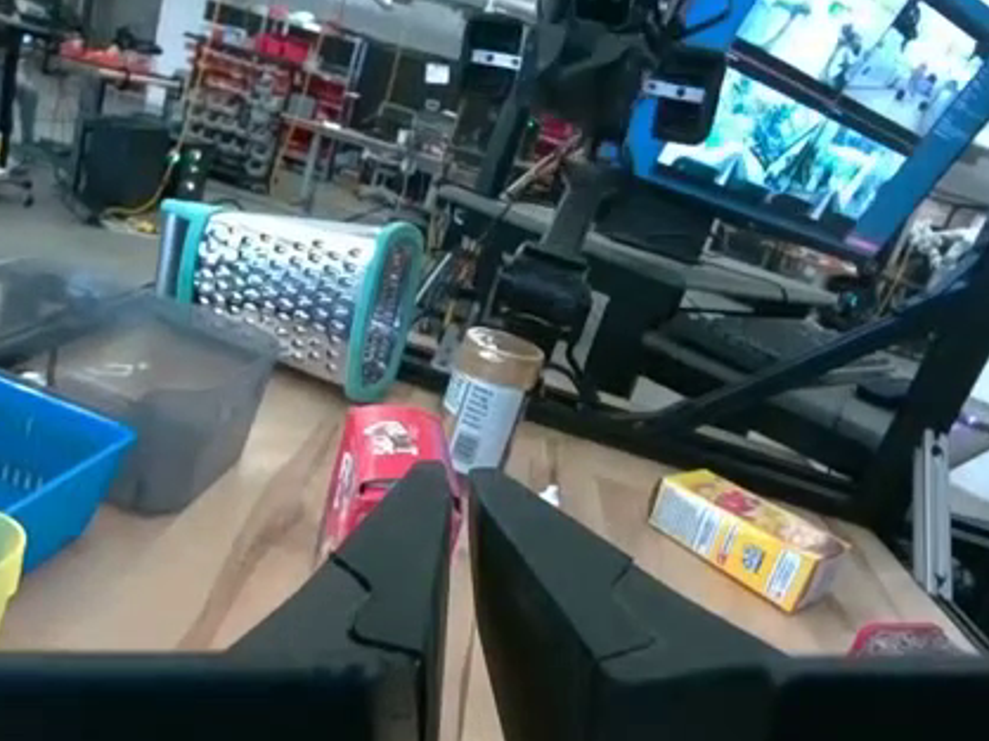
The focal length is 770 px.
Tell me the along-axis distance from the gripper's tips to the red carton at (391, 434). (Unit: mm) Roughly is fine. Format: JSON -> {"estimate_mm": 192}
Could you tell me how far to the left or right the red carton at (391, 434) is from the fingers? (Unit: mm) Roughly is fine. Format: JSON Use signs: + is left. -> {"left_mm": 10}
